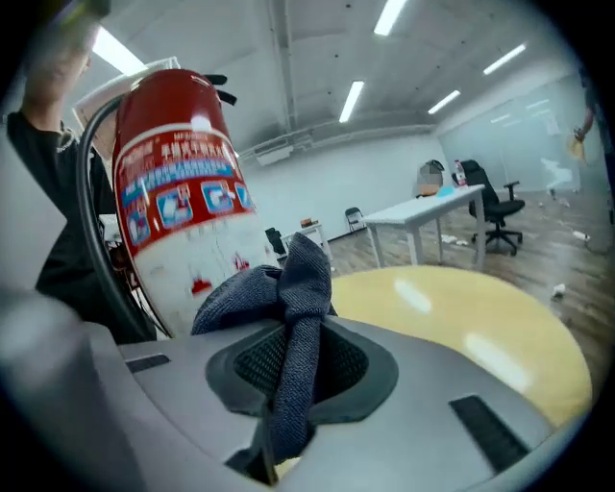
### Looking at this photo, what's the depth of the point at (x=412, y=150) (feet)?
12.4

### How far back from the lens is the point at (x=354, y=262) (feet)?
7.6

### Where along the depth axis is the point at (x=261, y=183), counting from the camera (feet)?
13.7

